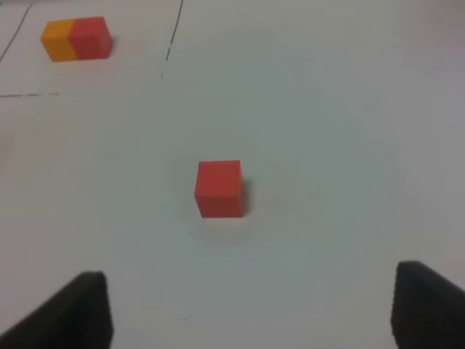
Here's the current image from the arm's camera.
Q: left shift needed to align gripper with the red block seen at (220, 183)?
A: yes
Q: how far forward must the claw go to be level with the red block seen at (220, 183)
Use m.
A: 0.266m
